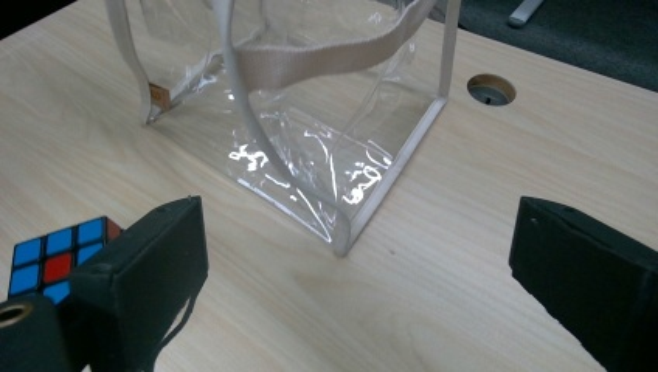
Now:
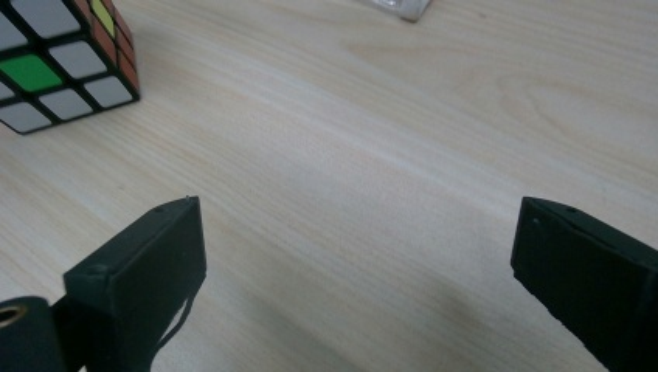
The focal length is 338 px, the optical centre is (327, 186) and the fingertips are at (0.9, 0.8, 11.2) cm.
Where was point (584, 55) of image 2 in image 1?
[454, 296]
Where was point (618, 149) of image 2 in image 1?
out of view
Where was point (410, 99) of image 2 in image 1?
[330, 332]
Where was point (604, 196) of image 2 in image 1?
out of view
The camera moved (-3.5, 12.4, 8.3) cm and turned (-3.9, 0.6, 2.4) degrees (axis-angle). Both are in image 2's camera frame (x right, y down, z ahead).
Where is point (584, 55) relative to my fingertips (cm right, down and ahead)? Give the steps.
Same point in image 1: (454, 296)
Lens distortion: small
With the camera's turn undone = (454, 296) rotated by (3.9, -0.6, -2.4) degrees = (452, 266)
Shift in y = 266 - 55 = 211 px
Pixels from centre = 266 - 186 = 80 px
Depth = (focal length * move down - pixels from centre * move ahead) / shift = (338 * 12.4 - 80 * 8.3) / 211 = (4191.2 - 664) / 211 = 3527.2 / 211 = 16.7 cm
Right of the camera ~ 12.8 cm
Down from the camera ~ -6.6 cm
From the fingertips = (right, down, depth) - fingertips = (12.8, -6.6, 16.7) - (0.9, 0.8, 11.2) = (11.9, -7.4, 5.5) cm
Is that point where the fingertips would close? no
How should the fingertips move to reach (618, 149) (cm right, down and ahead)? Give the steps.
Same point in image 1: out of view, so can't triangulate
Depth ~ 13.9 cm
Right of the camera ~ 12.1 cm
Down from the camera ~ -1.6 cm
From the fingertips = (right, down, depth) - fingertips = (12.1, -1.6, 13.9) - (0.9, 0.8, 11.2) = (11.2, -2.4, 2.7) cm
Is that point where the fingertips would close? no
